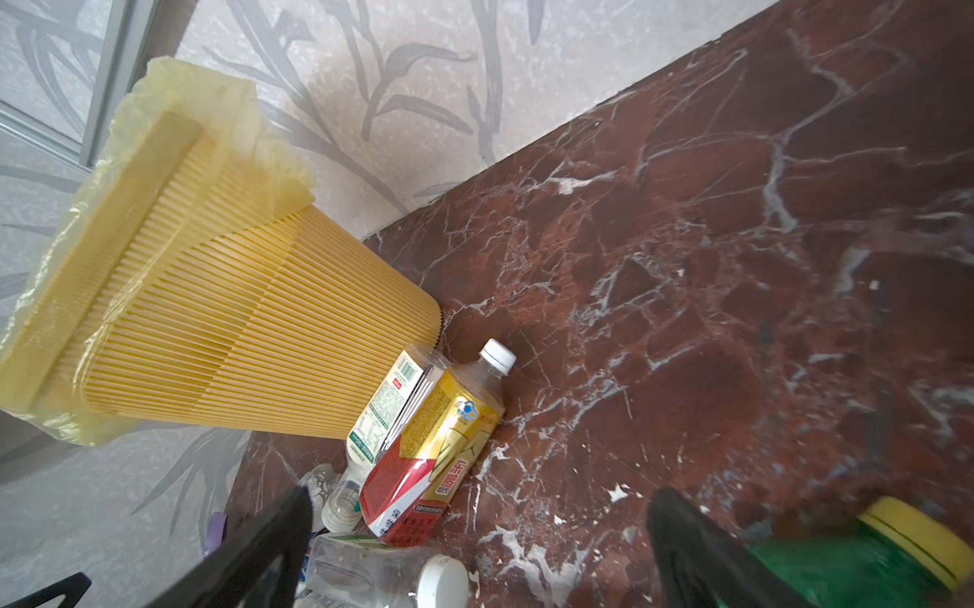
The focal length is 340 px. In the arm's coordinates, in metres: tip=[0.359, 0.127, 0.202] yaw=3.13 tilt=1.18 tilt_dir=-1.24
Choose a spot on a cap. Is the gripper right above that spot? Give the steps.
Cap: at (444, 587)
Going straight down, the gripper lands at: (659, 528)
Offset right in the picture ≈ -0.146 m
Offset up in the picture ≈ -0.032 m
Picture right, in the arm's axes = (cos(yaw), sin(yaw)) = (cos(3.13), sin(3.13)) = (-1.000, 0.012)
Picture up, in the arm's axes = (-sin(yaw), cos(yaw)) = (-0.012, -1.000)
Move = offset right × picture right + offset up × picture up = -0.146 × (-1.000, 0.012) + (-0.032) × (-0.012, -1.000) = (0.146, 0.030) m
Goal = tip + move = (0.359, 0.127) + (0.146, 0.030) = (0.505, 0.157) m
Distance to move = √(0.146² + 0.030²) = 0.149 m
Lined up (within 0.02 m)? 0.149 ≥ 0.02, so no
